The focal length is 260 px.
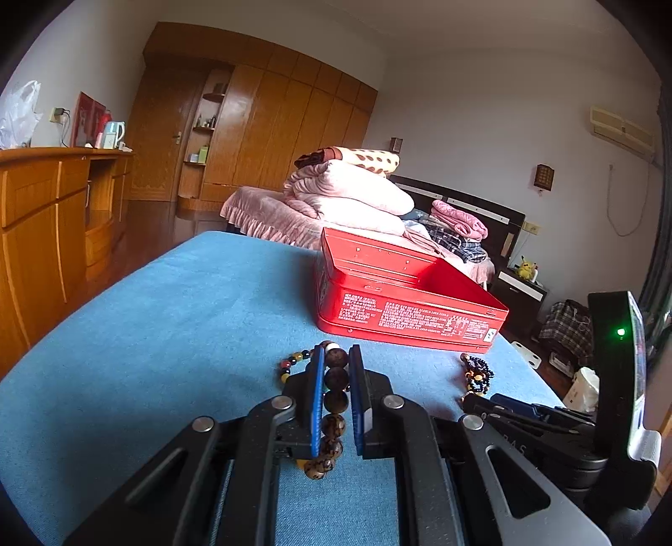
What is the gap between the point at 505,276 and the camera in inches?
74.45

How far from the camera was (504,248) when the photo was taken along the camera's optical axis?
7.071 feet

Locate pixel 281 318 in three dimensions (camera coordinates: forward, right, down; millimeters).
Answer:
(267, -58, 35)

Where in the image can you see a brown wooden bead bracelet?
(335, 403)

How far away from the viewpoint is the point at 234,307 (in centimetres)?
26.0

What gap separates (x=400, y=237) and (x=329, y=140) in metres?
2.754

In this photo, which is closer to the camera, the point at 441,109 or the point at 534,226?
the point at 534,226

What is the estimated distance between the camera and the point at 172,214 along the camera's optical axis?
8.237ft

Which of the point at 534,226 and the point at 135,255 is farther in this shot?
the point at 534,226

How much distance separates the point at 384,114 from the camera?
3377 millimetres

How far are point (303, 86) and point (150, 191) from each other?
261.5cm

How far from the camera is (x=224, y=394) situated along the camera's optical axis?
15.5 centimetres

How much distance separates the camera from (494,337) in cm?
30.0

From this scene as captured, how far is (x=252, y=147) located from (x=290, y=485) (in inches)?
141.66

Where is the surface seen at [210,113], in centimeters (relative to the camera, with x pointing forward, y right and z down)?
(256.9, -167.2, -229.8)

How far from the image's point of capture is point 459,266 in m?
1.672

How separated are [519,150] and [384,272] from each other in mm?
2711

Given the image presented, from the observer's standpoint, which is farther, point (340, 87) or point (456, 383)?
point (340, 87)
